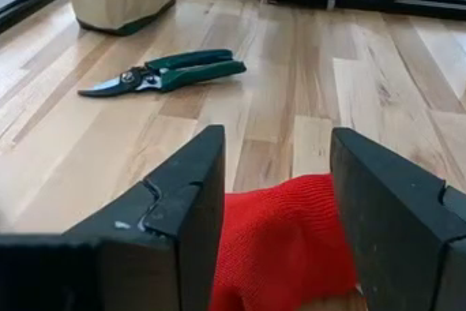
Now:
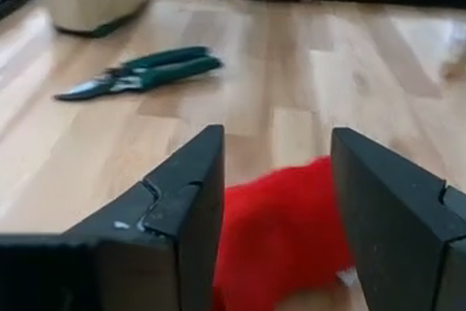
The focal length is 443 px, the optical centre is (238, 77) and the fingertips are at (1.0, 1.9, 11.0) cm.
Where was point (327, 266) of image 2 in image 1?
[343, 274]
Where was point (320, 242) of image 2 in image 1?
[340, 251]
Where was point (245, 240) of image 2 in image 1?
[266, 246]
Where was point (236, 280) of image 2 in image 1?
[256, 286]
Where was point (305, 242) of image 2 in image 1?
[325, 250]
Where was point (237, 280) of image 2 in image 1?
[257, 286]
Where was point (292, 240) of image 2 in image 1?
[312, 247]
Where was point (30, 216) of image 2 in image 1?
[53, 208]
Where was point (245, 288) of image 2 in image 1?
[265, 295]
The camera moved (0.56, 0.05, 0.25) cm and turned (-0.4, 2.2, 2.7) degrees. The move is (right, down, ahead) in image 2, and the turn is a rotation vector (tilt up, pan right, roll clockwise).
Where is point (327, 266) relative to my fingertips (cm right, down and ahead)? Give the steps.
Same point in image 1: (343, 274)
Lens distortion: small
Without the rotation = (343, 274) rotated by (0.4, -2.2, -2.7) degrees = (334, 264)
Shift in x = 334 - 327 = 7 px, too small to triangulate
Depth ≈ 24.5 cm
Right of the camera = (x - centre x) × depth / focal length = (327 - 238) × 24.5 / 443 = 4.9 cm
Down from the camera = (y - centre y) × depth / focal length = (266 - 77) × 24.5 / 443 = 10.5 cm
From the fingertips = (right, down, depth) - fingertips = (4.9, 10.5, 24.5) - (1.0, 1.9, 11.0) = (3.9, 8.6, 13.5) cm
Between the fingers? no
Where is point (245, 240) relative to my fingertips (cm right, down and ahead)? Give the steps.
Same point in image 1: (266, 246)
Lens distortion: small
Without the rotation = (266, 246) rotated by (0.4, -2.2, -2.7) degrees = (257, 241)
Shift in x = 257 - 245 = 12 px
Pixels from centre = 257 - 238 = 19 px
Depth = (focal length × move right - pixels from centre × move ahead) / shift = (443 × 0.56 - 19 × 0.25) / 12 = (248.08 - 4.75) / 12 = 243.33 / 12 = 20.3 cm
Right of the camera = (x - centre x) × depth / focal length = (245 - 238) × 20.3 / 443 = 0.3 cm
Down from the camera = (y - centre y) × depth / focal length = (240 - 77) × 20.3 / 443 = 7.5 cm
From the fingertips = (right, down, depth) - fingertips = (0.3, 7.5, 20.3) - (1.0, 1.9, 11.0) = (-0.7, 5.6, 9.3) cm
Between the fingers? no
